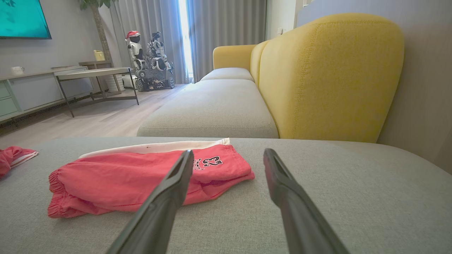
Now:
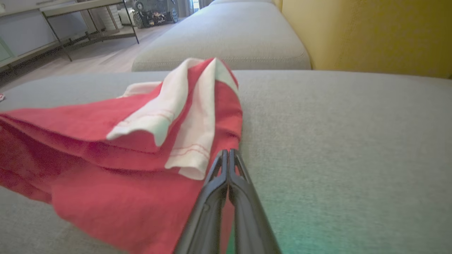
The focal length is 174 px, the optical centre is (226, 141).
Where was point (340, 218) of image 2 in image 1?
[268, 227]
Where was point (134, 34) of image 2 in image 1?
[135, 97]
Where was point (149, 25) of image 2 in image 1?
[148, 90]
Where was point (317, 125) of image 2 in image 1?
[264, 177]
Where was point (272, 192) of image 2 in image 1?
[233, 215]
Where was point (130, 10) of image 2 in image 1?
[134, 77]
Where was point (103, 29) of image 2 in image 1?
[107, 90]
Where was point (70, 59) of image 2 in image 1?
[73, 115]
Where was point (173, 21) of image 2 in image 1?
[171, 87]
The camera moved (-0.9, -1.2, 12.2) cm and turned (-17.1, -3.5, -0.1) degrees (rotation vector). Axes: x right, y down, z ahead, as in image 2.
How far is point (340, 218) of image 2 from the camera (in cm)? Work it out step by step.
Same point in image 1: (268, 227)
Lens distortion: small
Without the rotation = (268, 227) rotated by (17.1, 3.5, 0.1) degrees = (275, 170)
Parallax in x = 275 - 340 = -65 px
Pixels from centre = 275 - 226 = 49 px
Depth = (focal length × move right - pixels from centre × move ahead) / parallax = (174 × (-0.9) - 49 × 12.2) / (-65) = (-156.6 - 597.8) / (-65) = -754.4 / (-65) = 11.6 cm
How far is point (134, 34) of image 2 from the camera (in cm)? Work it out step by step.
Same point in image 1: (135, 97)
Lens distortion: small
Without the rotation = (135, 97) rotated by (17.1, 3.5, 0.1) degrees = (137, 38)
Parallax in y = 38 - 34 = 4 px, too small to triangulate
Depth ≈ 191.6 cm
